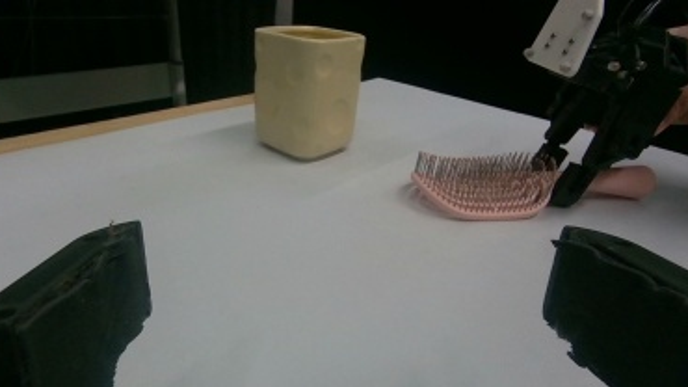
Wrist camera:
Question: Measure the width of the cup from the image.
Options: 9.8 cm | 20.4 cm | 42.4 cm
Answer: 9.8 cm

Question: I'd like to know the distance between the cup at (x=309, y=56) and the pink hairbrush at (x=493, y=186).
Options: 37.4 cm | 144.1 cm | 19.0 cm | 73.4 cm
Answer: 19.0 cm

